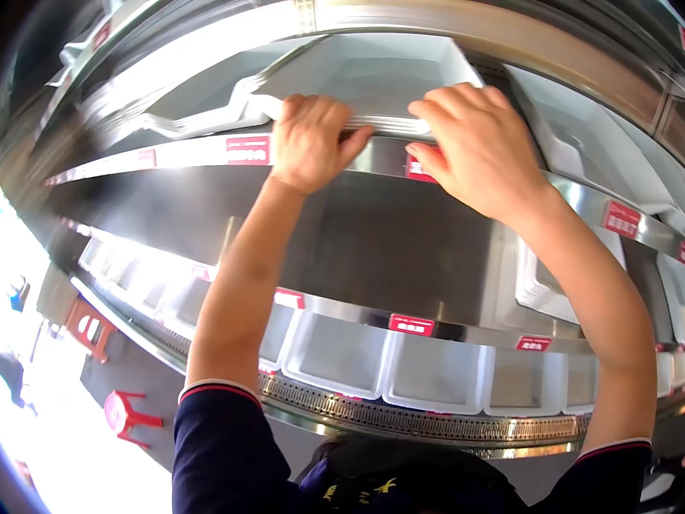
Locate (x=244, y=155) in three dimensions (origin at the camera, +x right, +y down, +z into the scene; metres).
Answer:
(-0.139, -0.142, 0.334)

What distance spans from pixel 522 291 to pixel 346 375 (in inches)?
22.76

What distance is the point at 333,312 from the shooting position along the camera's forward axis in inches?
20.42

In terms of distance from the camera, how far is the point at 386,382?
0.635m

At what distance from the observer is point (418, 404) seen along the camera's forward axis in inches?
24.37

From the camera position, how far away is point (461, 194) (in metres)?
0.194

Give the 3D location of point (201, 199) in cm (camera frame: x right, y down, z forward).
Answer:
(-150.3, -60.7, 247.3)

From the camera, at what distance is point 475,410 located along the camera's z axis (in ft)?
1.862

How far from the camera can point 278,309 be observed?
799 mm

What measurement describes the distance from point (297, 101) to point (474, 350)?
2.570 ft

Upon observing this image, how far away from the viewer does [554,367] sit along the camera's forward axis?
22.25 inches

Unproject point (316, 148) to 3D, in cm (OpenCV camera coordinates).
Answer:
(-2.7, -11.2, 25.5)

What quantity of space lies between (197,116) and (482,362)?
87.7 cm

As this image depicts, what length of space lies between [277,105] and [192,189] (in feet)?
8.493

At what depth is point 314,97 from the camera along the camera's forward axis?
246 millimetres

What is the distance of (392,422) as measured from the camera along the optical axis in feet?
2.177
